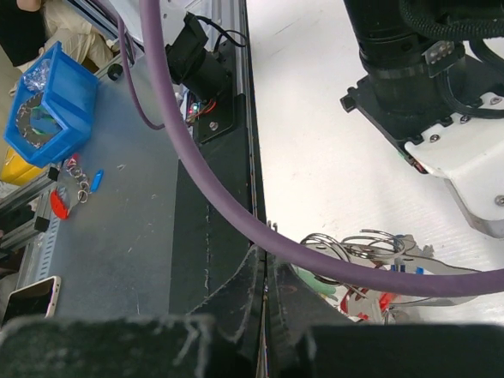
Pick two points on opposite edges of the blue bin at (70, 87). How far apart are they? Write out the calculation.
True span ≈ 24.5 cm
Edge pixels: (15, 149), (89, 71)
Apparent span = √((89 − 15)² + (149 − 71)²) = 108 px
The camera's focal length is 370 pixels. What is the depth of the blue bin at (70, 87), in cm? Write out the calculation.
Distance = focal length × true span / apparent span = 370 × 24.5 / 108 = 83.9 cm
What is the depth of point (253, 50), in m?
0.587
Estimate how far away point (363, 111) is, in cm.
26.1
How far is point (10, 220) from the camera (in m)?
0.866
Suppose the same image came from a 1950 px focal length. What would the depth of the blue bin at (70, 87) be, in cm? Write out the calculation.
Distance = focal length × true span / apparent span = 1950 × 24.5 / 108 = 442.4 cm
